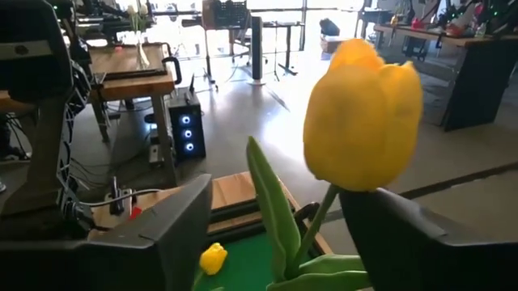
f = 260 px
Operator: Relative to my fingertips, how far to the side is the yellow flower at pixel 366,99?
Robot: Just about 2.1 centimetres to the right.
